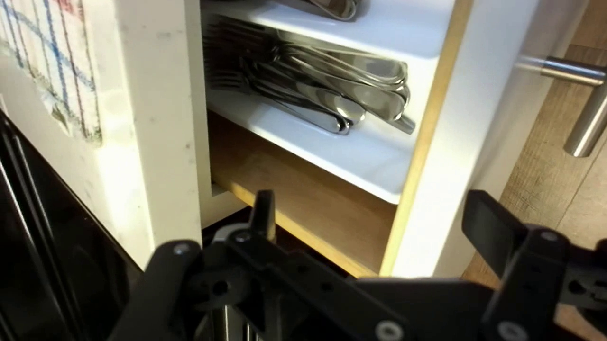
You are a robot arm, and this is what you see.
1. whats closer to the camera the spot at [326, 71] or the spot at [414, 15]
spot at [414, 15]
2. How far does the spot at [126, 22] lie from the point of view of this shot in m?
0.182
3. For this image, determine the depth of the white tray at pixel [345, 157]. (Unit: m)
0.293
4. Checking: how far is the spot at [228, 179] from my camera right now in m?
0.326
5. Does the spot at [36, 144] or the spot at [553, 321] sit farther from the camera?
spot at [36, 144]
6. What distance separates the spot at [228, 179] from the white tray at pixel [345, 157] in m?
0.113
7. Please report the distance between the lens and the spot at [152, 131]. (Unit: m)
0.219
